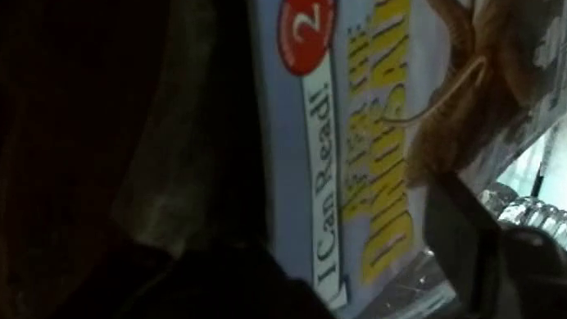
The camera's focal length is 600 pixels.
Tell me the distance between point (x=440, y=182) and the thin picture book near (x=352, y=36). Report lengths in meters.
Around 0.047 meters.

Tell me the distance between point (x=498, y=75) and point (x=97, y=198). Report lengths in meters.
Around 0.172 meters.

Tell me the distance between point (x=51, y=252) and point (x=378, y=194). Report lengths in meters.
Around 0.138 meters.

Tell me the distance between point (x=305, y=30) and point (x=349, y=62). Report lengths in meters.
Around 0.026 meters.

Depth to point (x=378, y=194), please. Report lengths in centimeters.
Its depth is about 21.6 centimeters.

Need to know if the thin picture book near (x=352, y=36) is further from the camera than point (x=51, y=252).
No.

